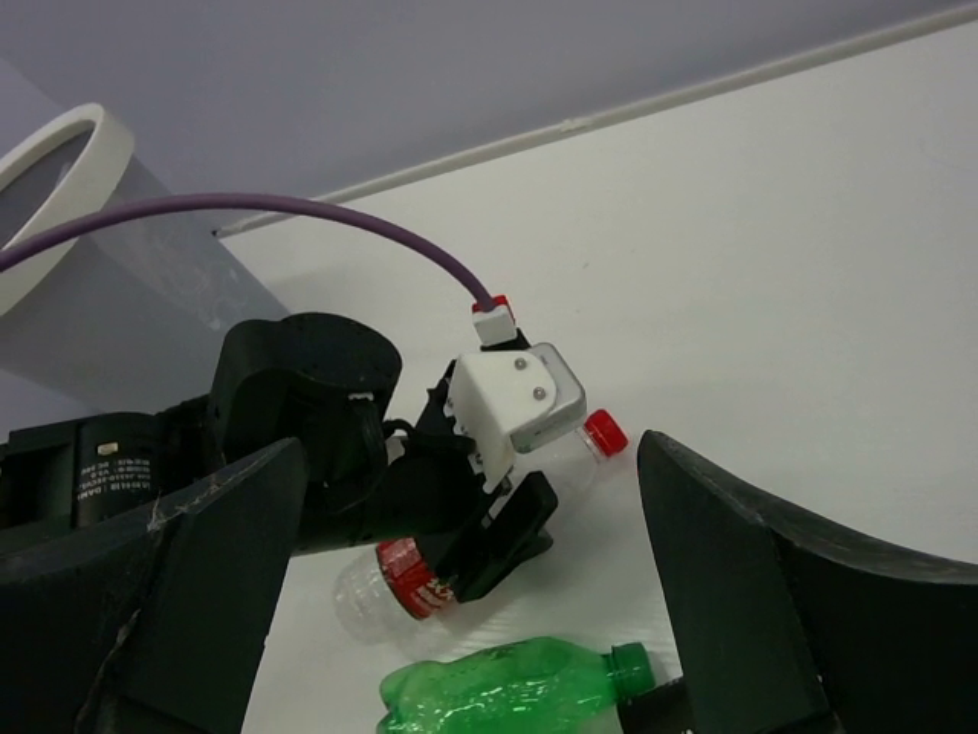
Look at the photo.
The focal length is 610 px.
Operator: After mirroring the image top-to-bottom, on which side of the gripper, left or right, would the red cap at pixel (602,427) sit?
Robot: right
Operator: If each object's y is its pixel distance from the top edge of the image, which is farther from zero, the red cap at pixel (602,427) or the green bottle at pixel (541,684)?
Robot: the green bottle
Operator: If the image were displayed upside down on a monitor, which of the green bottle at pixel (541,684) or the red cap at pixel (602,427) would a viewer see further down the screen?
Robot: the red cap
